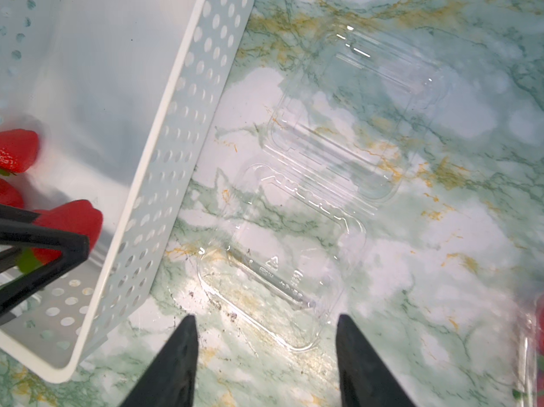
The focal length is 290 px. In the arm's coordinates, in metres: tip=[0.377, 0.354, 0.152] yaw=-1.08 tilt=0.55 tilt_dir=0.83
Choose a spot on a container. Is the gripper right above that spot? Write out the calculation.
Container: pixel (284, 252)
Going straight down, the gripper lands at: (294, 244)
Error right in the picture ≈ -0.008 m
Error up in the picture ≈ -0.007 m
Picture right, in the arm's axes = (cos(yaw), sin(yaw)) = (cos(-1.08), sin(-1.08)) = (0.471, -0.882)
Picture up, in the arm's axes = (-sin(yaw), cos(yaw)) = (0.882, 0.471)
Move = error right × picture right + error up × picture up = -0.008 × (0.471, -0.882) + (-0.007) × (0.882, 0.471) = (-0.010, 0.004) m
New position = tip + move = (0.377, 0.354) + (-0.010, 0.004) = (0.367, 0.358) m
Distance to move = √((-0.010)² + 0.004²) = 0.011 m
Lined up (within 0.02 m)? 0.011 < 0.02, so yes
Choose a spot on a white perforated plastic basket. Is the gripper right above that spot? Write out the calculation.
White perforated plastic basket: pixel (97, 12)
Going straight down, the gripper lands at: (294, 244)
Error right in the picture ≈ -0.186 m
Error up in the picture ≈ 0.197 m
Picture right, in the arm's axes = (cos(yaw), sin(yaw)) = (cos(-1.08), sin(-1.08)) = (0.471, -0.882)
Picture up, in the arm's axes = (-sin(yaw), cos(yaw)) = (0.882, 0.471)
Move = error right × picture right + error up × picture up = -0.186 × (0.471, -0.882) + 0.197 × (0.882, 0.471) = (0.086, 0.257) m
New position = tip + move = (0.377, 0.354) + (0.086, 0.257) = (0.463, 0.611) m
Distance to move = √(0.086² + 0.257²) = 0.271 m
Lined up (within 0.02 m)? 0.271 ≥ 0.02, so no
